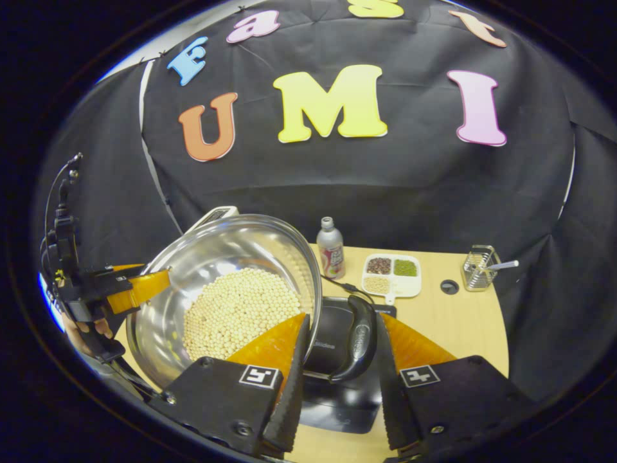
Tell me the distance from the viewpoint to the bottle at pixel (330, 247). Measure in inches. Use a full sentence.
The bottle at pixel (330, 247) appears at a camera distance of 19.5 inches.
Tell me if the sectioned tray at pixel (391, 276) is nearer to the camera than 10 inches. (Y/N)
N.
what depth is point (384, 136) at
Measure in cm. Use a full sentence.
Seen from the camera, point (384, 136) lies at a depth of 53.8 centimeters.
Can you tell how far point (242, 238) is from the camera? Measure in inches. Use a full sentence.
Measured from the camera, point (242, 238) is 10.6 inches away.
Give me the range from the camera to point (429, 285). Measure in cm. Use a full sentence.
Measured from the camera, point (429, 285) is 45.5 centimeters away.
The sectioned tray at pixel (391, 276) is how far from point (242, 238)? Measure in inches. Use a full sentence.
A straight line from point (242, 238) to the sectioned tray at pixel (391, 276) would be 16.1 inches long.
